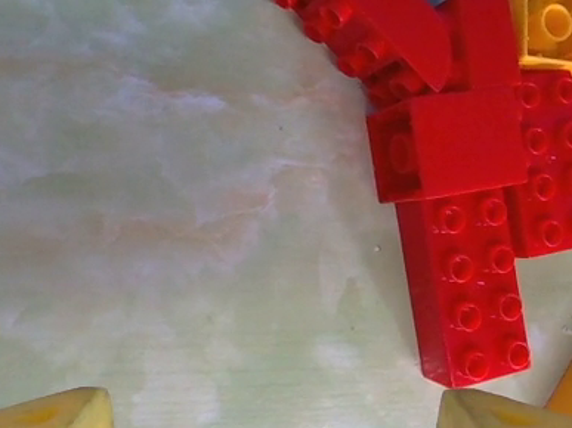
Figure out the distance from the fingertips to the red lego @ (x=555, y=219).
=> 14.6cm
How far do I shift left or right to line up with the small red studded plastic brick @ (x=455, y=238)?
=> 5.9cm right
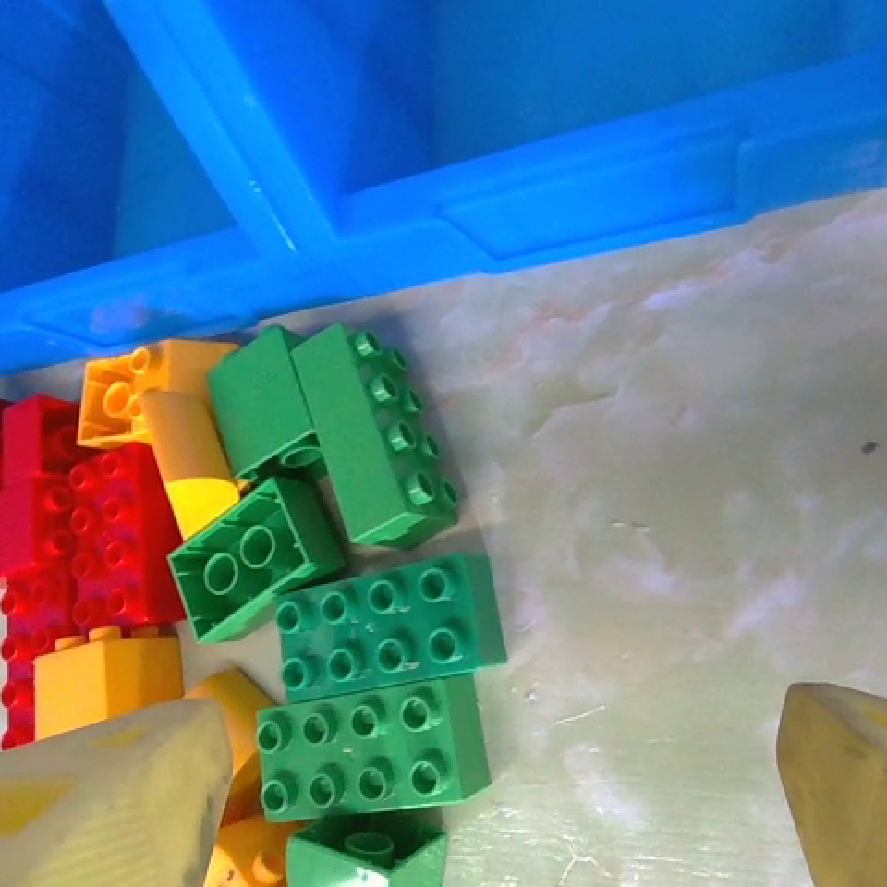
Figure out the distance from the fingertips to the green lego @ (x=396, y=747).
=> 11.2cm
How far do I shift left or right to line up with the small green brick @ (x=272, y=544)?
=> 6.7cm left
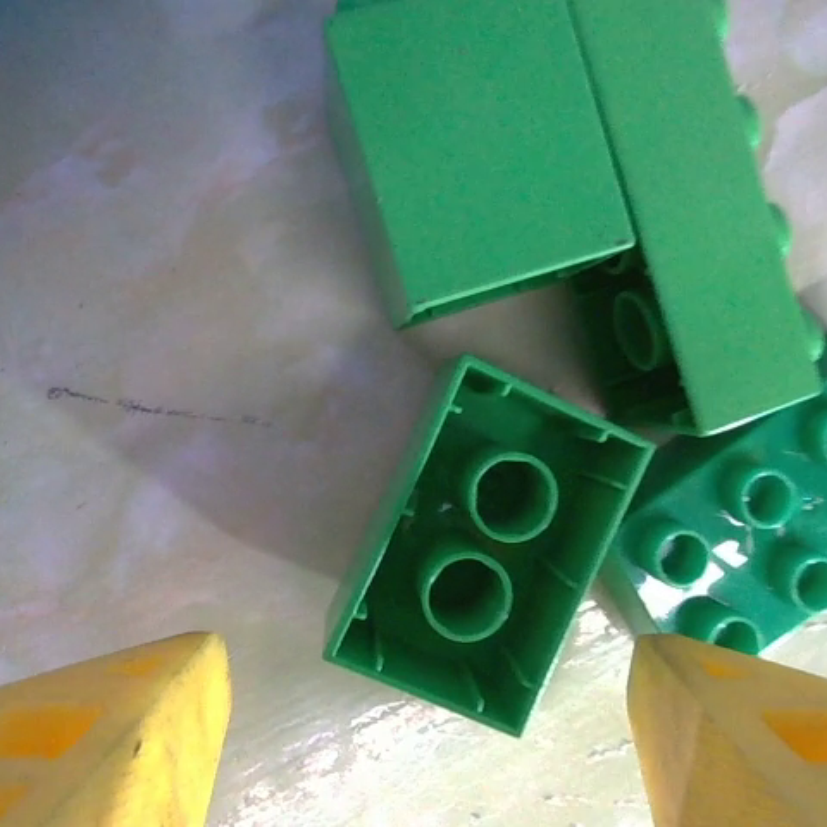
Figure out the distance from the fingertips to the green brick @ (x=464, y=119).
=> 6.8cm
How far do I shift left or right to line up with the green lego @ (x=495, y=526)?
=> 1.0cm right
